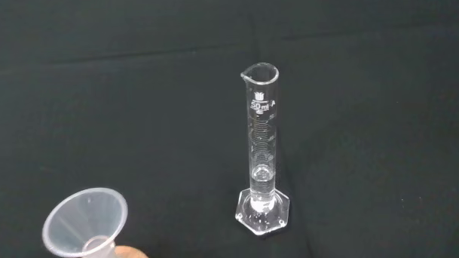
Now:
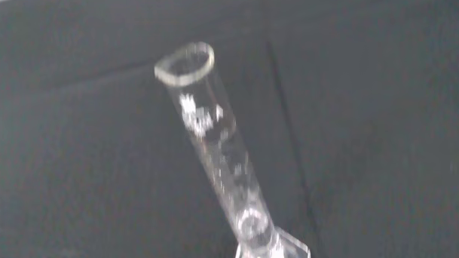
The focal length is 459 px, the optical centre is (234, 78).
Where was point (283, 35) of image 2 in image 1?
[268, 48]
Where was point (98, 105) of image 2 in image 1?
[118, 81]
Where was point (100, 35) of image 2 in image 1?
[111, 22]
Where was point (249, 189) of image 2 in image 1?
[270, 152]
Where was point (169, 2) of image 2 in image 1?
[172, 4]
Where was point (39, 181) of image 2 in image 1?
[75, 135]
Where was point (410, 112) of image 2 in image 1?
[357, 118]
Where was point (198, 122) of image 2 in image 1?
[261, 106]
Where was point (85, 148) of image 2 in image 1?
[112, 115]
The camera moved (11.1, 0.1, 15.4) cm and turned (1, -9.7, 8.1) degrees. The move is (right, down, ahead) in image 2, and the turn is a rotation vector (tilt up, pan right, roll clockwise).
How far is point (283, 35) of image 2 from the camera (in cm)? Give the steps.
Same point in image 1: (268, 48)
Lens distortion: small
Without the rotation = (268, 48) rotated by (-1, 9.7, -8.1) degrees = (343, 45)
Shift in x = 343 - 283 = 60 px
Pixels from centre = 343 - 234 = 109 px
Depth = (focal length * move right - pixels from centre * move ahead) / shift = (459 * 11.1 - 109 * 15.4) / 60 = (5094.9 - 1678.6) / 60 = 3416.3 / 60 = 56.9 cm
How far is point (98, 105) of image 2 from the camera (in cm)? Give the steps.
Same point in image 1: (118, 81)
Lens distortion: small
Without the rotation = (118, 81) rotated by (-1, 9.7, -8.1) degrees = (200, 99)
Shift in x = 200 - 98 = 102 px
Pixels from centre = 200 - 234 = -34 px
Depth = (focal length * move right - pixels from centre * move ahead) / shift = (459 * 11.1 - (-34) * 15.4) / 102 = (5094.9 - (-523.6)) / 102 = 5618.5 / 102 = 55.1 cm
